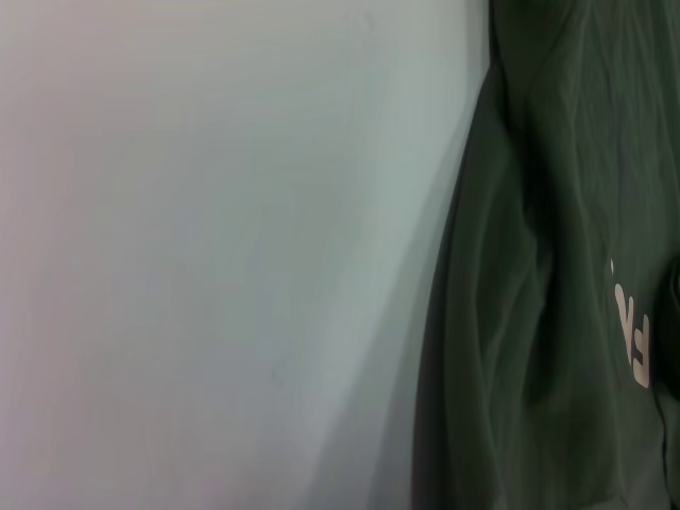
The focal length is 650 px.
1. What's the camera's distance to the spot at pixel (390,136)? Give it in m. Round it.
0.19 meters
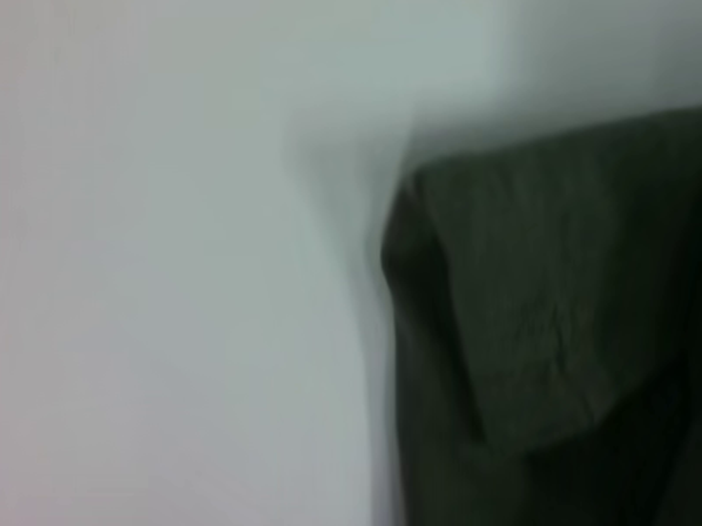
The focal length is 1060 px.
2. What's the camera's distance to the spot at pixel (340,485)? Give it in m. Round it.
0.18 meters
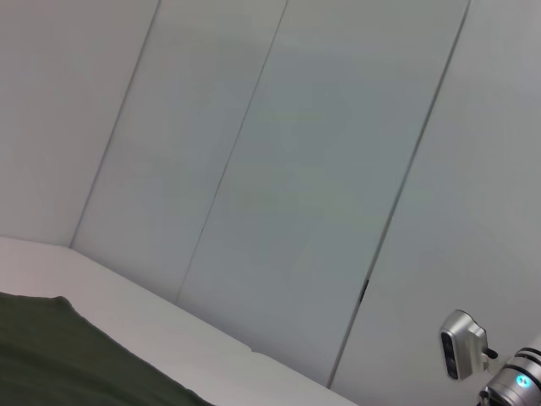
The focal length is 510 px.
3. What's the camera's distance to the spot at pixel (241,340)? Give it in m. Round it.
1.01 meters
